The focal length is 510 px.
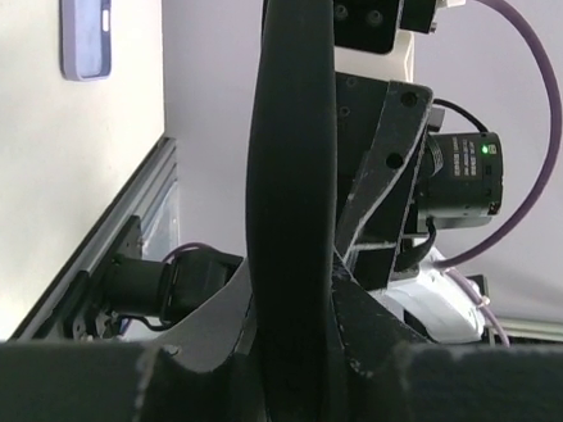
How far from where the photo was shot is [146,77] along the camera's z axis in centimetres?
63.7

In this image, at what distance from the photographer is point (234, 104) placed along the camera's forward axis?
2.535 ft

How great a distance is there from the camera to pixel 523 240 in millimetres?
863

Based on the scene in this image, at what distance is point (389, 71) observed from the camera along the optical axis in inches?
10.33

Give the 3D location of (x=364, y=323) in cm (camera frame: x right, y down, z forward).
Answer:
(1.4, 1.9, 8.5)

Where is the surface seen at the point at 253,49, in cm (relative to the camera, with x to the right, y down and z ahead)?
(-4.1, -23.5, 72.6)

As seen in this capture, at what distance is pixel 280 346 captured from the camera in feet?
0.283

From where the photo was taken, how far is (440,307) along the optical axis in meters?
0.475

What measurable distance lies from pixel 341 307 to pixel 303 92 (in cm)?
4.1

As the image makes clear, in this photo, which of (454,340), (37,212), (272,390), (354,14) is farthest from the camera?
(454,340)

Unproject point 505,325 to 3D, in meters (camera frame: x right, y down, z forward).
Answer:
(0.418, 0.212, 0.925)

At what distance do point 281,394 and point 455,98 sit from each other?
0.731 m

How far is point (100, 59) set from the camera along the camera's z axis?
0.477 meters

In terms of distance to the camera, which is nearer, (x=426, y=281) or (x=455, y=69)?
(x=426, y=281)

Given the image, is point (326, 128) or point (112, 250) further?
point (112, 250)

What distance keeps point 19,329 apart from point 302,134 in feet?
1.311

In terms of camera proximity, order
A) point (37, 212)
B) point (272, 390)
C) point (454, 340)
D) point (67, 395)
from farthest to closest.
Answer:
point (454, 340)
point (37, 212)
point (272, 390)
point (67, 395)

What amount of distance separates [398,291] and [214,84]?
1.489 ft

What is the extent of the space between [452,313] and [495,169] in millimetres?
220

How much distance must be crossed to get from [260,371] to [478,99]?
29.88 inches

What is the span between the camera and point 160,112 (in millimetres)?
722

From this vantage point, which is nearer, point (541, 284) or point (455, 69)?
point (455, 69)

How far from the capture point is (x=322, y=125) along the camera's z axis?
0.239 ft
